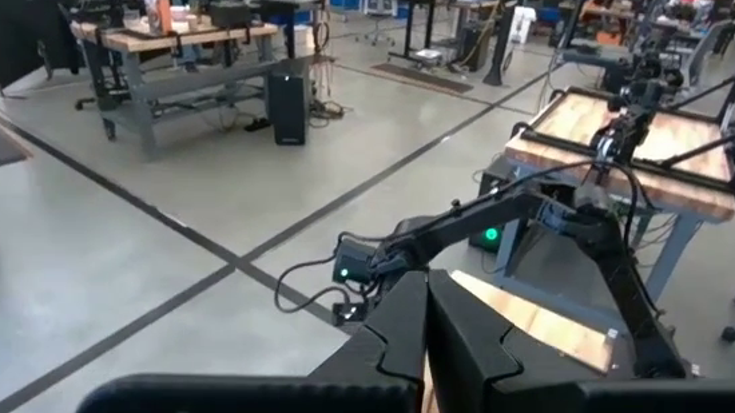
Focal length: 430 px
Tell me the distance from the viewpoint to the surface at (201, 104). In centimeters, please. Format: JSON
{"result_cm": 363.2}
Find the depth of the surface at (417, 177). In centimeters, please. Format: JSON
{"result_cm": 335.9}
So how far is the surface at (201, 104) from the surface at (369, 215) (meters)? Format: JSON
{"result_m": 1.823}
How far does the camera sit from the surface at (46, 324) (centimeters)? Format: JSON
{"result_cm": 189.0}
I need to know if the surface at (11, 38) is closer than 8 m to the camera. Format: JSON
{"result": true}
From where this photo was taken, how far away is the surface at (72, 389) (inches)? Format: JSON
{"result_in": 63.8}
